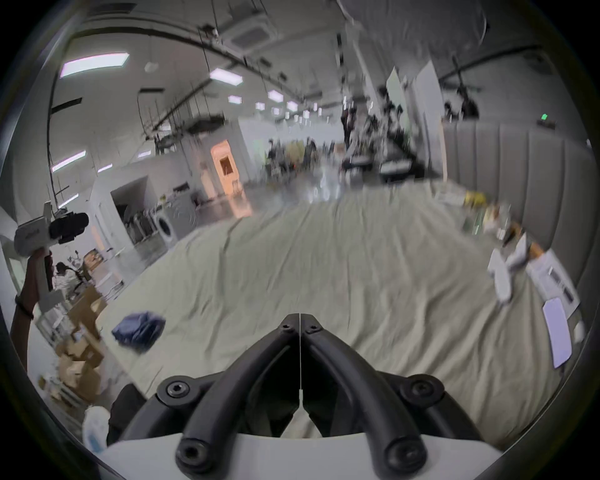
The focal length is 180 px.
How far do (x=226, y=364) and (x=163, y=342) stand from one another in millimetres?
253

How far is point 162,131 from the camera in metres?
4.722

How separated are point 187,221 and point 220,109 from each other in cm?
659.4

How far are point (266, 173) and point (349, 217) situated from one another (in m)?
6.895

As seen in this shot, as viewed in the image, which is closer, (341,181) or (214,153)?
(341,181)

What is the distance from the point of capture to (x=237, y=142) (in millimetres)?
6399

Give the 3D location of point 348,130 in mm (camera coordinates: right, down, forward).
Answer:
(1093, -2486, 3423)

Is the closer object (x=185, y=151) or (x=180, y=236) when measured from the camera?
(x=180, y=236)

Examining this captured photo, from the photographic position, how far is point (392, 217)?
0.609m

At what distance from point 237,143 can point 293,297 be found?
7.757 m

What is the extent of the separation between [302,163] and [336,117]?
2463mm

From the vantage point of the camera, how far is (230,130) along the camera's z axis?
20.376ft

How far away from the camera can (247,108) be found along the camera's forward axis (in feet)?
20.312

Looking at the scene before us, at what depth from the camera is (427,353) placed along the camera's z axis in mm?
202

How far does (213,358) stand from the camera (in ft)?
0.976

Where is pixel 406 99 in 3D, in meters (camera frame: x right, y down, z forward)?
(2.282, -3.015, 2.553)

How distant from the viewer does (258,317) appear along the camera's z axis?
38.3cm

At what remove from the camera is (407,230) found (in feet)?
1.674

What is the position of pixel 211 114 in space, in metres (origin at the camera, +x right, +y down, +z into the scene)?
(-3.679, -5.235, 5.554)

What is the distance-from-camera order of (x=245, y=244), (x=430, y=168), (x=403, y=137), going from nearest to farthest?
(x=245, y=244) < (x=403, y=137) < (x=430, y=168)

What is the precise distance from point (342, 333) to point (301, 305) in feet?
0.392

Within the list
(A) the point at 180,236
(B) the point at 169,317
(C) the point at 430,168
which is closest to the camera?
(B) the point at 169,317

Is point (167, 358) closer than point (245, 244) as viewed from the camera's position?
Yes
